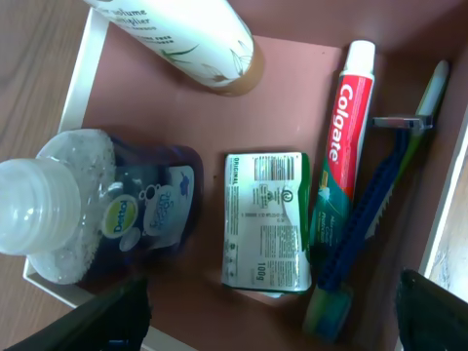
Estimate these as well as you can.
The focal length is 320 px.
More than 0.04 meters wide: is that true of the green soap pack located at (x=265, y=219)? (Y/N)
Y
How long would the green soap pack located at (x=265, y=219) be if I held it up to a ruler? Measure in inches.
Maybe 3.5 inches.
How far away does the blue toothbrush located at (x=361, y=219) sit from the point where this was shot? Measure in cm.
18.9 centimeters.
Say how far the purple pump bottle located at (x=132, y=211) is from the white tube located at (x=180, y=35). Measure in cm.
I'd say 9.4 centimeters.
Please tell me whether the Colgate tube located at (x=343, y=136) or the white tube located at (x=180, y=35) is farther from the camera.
The Colgate tube is further.
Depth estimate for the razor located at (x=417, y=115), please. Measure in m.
Estimated at 0.191 meters.
